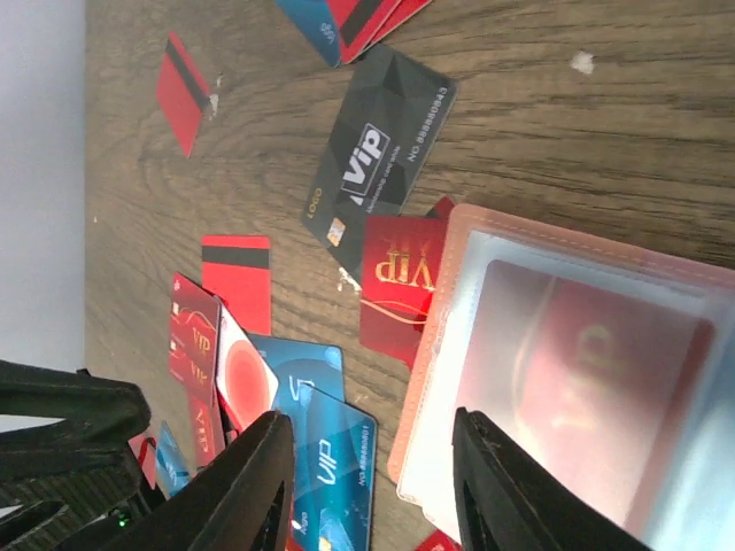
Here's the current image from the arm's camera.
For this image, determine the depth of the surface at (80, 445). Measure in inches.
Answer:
4.1
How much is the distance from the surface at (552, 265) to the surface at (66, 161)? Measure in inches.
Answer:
25.5
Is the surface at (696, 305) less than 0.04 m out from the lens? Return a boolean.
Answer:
false
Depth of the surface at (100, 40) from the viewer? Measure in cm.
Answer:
46.1
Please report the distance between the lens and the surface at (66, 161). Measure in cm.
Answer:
57.2
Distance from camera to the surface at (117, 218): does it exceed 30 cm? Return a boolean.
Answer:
true
